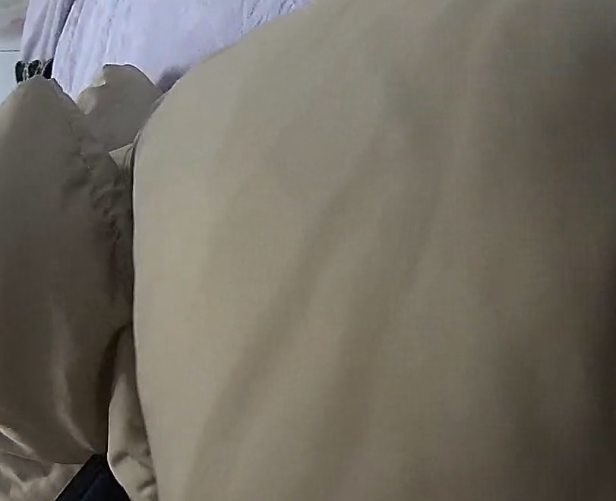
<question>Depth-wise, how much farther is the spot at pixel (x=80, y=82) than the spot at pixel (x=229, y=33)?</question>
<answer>I'd say 0.285 m.</answer>
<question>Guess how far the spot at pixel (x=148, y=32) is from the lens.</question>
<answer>The spot at pixel (x=148, y=32) sits about 0.281 m away.</answer>
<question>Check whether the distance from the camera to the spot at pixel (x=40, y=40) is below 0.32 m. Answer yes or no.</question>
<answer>no</answer>
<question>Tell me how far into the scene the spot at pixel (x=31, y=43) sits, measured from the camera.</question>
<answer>Looks like 0.833 m.</answer>
